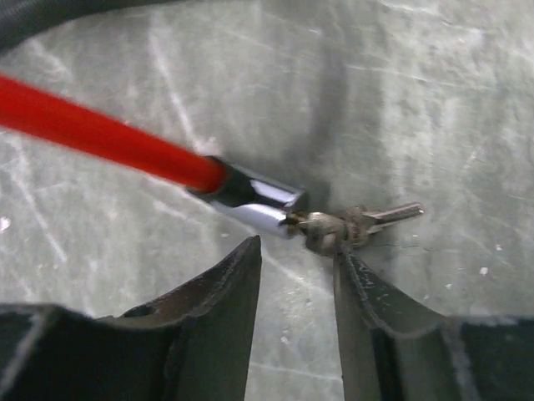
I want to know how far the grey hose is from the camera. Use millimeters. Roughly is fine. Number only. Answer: 240
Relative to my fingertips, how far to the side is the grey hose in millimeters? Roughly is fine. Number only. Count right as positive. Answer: -202
